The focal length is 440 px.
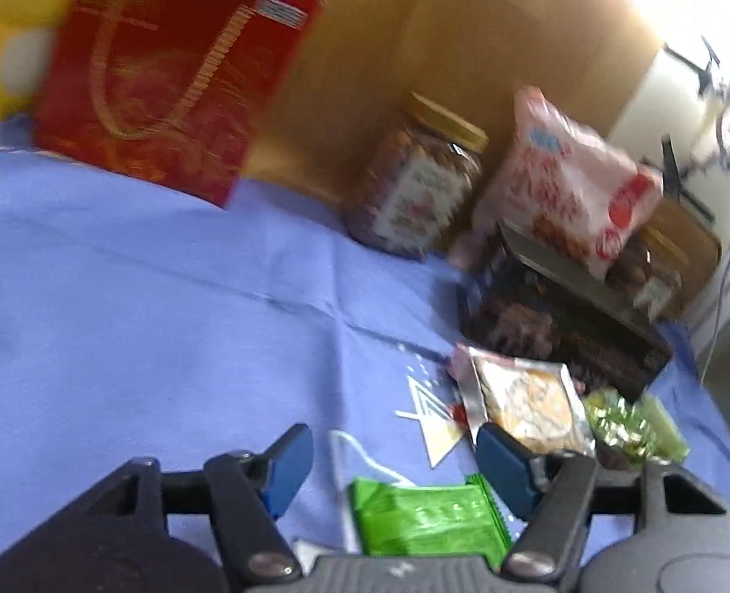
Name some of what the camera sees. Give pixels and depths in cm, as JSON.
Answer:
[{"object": "green pack", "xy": [429, 518], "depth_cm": 17.1}, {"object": "blue cloth", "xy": [124, 308], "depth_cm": 21.9}, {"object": "dark box", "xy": [568, 326], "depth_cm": 35.6}, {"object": "nut pack", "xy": [527, 403], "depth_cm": 27.6}, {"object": "jar", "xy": [420, 190], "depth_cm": 42.1}]

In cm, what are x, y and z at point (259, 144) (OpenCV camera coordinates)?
(-11.8, -16.9, 45.8)

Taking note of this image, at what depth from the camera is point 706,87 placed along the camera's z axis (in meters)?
0.455

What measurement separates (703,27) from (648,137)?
0.214 meters

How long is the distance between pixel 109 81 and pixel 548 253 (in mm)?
444

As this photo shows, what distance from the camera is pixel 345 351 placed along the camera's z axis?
0.269 m

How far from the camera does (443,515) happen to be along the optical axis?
17.5 centimetres

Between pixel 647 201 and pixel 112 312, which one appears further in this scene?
pixel 647 201

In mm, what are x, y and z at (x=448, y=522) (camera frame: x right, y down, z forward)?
(35, 99, 173)

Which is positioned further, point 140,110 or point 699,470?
point 699,470

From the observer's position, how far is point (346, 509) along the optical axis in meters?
0.182

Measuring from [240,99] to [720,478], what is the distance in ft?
2.169

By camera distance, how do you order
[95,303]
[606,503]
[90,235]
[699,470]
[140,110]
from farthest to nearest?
[699,470] > [140,110] > [90,235] > [95,303] > [606,503]

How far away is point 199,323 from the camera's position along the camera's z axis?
240mm

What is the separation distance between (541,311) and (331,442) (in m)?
0.228

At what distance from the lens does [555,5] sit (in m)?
0.394

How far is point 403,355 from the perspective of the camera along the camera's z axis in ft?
0.999

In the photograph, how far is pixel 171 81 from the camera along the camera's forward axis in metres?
0.301
